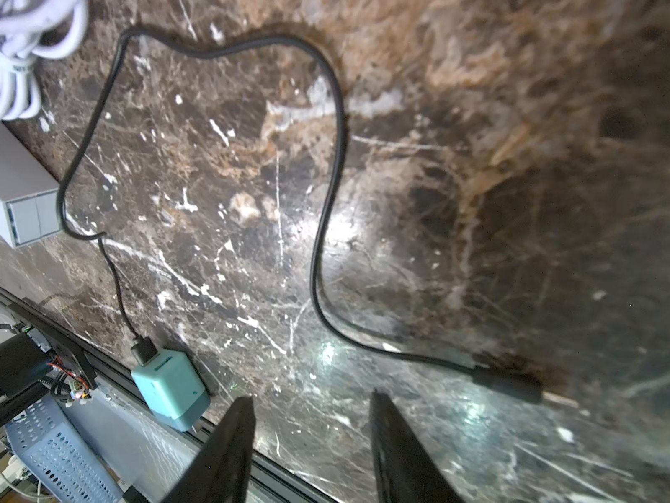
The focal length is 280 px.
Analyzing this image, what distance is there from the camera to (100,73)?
0.368 feet

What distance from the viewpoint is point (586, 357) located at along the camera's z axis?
8.3cm

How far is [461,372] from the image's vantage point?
98 millimetres

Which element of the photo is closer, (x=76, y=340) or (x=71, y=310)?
(x=71, y=310)

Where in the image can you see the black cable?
(343,139)

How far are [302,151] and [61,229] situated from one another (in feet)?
0.68

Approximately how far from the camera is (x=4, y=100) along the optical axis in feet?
0.41

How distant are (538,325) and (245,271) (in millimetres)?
109

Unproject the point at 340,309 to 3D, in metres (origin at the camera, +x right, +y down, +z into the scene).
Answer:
(0.002, 0.021, 0.113)

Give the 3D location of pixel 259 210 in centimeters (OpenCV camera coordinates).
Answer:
(-3.0, -1.5, 10.8)

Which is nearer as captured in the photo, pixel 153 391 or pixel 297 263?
pixel 297 263

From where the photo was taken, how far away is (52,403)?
0.59 meters

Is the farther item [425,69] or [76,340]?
[76,340]

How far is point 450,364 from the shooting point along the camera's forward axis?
3.90 inches

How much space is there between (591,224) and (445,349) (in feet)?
0.17

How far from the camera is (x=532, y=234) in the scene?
2.96 inches

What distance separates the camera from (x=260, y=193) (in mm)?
105

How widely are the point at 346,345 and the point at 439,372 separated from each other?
0.04 m
